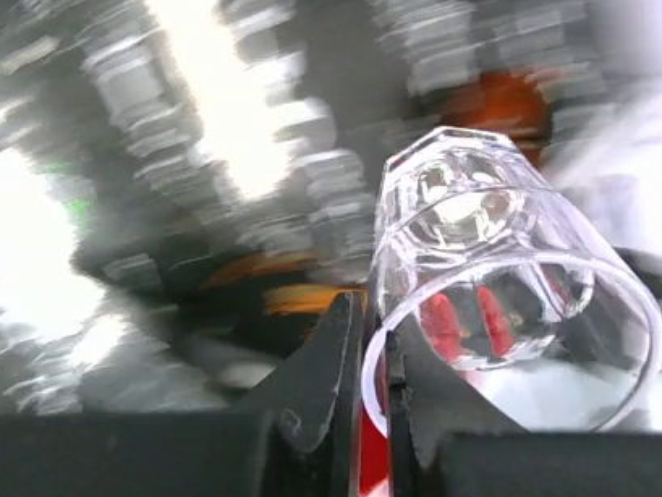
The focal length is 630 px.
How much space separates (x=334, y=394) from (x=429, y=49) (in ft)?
1.332

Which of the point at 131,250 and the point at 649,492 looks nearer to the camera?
the point at 649,492

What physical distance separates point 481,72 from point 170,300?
303mm

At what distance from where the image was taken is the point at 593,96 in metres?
0.618

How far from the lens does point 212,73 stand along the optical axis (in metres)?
0.350

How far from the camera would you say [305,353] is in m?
0.106

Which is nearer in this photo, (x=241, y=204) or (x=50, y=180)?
(x=50, y=180)

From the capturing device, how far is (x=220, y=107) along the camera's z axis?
0.357m

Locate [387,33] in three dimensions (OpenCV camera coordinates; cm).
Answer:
(3.9, -14.7, 42.5)

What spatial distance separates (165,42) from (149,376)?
18.1cm

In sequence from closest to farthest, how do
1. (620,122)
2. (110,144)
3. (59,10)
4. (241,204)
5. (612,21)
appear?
(59,10) < (110,144) < (241,204) < (612,21) < (620,122)

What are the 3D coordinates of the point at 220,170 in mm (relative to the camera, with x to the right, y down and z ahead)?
(-62, -45, 365)

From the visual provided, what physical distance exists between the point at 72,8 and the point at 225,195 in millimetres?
123

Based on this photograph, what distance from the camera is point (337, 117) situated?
1.351 ft

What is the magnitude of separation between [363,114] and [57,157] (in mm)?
197

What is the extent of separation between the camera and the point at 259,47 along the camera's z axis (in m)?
0.365

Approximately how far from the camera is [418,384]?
0.307ft

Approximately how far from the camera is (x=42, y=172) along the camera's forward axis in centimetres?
30.5

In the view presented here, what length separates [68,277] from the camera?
0.322m

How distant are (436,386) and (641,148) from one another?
722 millimetres

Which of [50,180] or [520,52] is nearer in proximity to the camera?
[50,180]

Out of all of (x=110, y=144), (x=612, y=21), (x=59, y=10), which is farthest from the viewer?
(x=612, y=21)

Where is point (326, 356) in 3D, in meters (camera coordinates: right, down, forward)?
(-0.001, 0.018, 0.105)
